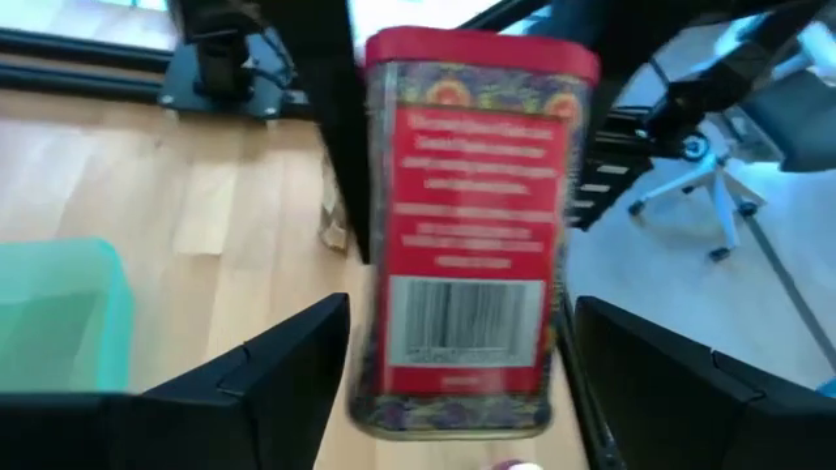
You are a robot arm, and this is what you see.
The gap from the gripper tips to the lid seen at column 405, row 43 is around 7 cm.
